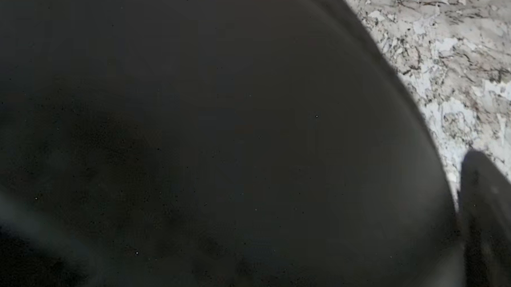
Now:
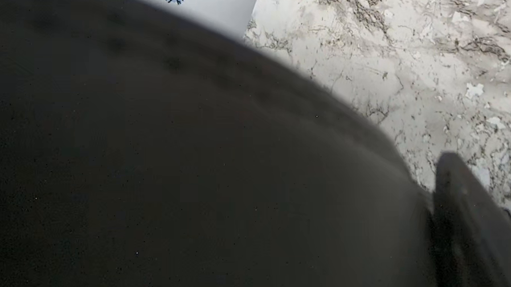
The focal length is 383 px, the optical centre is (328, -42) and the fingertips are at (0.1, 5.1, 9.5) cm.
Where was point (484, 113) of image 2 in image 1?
[365, 8]
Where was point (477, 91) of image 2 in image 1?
out of view
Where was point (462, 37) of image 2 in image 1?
out of view
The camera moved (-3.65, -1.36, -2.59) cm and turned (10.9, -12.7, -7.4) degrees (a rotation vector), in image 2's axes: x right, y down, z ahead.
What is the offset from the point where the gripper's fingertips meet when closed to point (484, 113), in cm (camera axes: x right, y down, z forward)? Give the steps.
Match in image 1: (365, 8)
Lens distortion: small
Without the rotation = (365, 8) rotated by (-10.9, 12.7, 7.4) degrees = (445, 100)
Shift in x = 445 − 484 = -39 px
Pixels from centre = 445 − 328 = 117 px
Depth = (focal length × move right − pixels from centre × move ahead) ÷ shift = (383 × (-3.65) − 117 × (-2.59)) ÷ (-39) = (-1397.95 − (-303.03)) ÷ (-39) = -1094.92 ÷ (-39) = 28.1 cm
Right of the camera ≈ 11.5 cm
Down from the camera ≈ 10.6 cm
From the fingertips = (right, down, depth) − fingertips = (11.5, 10.6, 28.1) − (0.1, 5.1, 9.5) = (11.4, 5.5, 18.6) cm
Would the fingertips close on that exact spot? no
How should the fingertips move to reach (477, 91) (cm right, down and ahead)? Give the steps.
Match in image 1: out of view, so can't triangulate
Depth ≈ 30.0 cm
Right of the camera ≈ 11.7 cm
Down from the camera ≈ 9.8 cm
From the fingertips = (right, down, depth) − fingertips = (11.7, 9.8, 30.0) − (0.1, 5.1, 9.5) = (11.6, 4.7, 20.5) cm
Would the fingertips close on that exact spot? no
